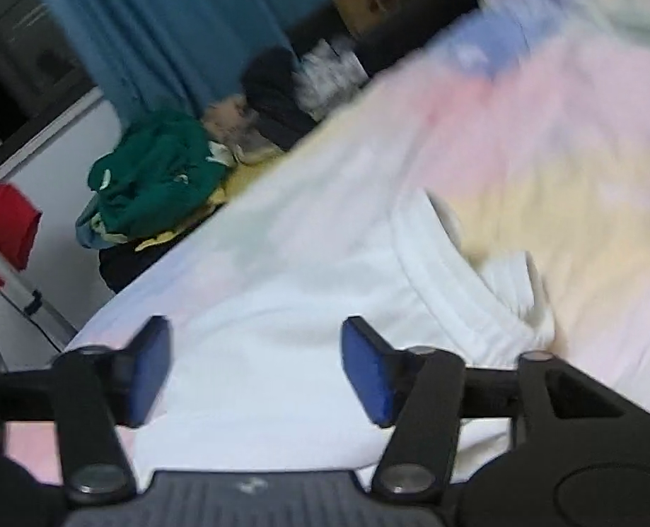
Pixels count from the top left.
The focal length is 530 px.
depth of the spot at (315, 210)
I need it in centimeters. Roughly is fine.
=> 69 cm
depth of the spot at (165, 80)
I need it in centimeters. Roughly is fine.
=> 181 cm
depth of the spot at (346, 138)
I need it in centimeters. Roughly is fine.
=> 79 cm
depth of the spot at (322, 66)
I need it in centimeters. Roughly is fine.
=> 169 cm
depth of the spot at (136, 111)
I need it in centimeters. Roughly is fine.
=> 180 cm
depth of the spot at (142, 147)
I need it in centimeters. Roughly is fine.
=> 160 cm
